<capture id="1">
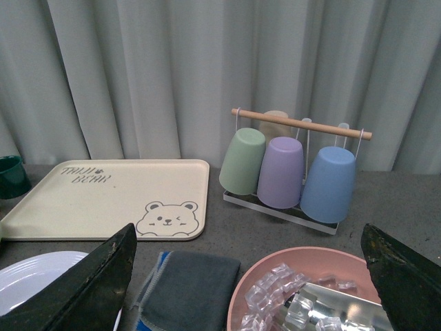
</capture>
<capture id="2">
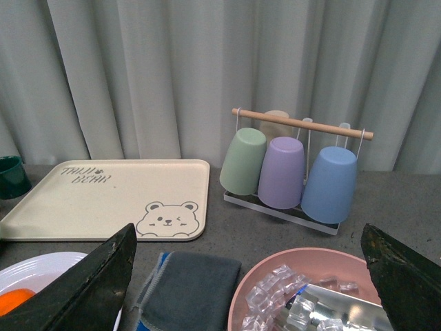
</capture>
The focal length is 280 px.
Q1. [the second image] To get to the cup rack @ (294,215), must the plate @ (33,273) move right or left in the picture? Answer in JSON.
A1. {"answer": "right"}

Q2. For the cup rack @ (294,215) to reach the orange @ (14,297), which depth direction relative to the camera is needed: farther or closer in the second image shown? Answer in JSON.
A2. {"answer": "closer"}

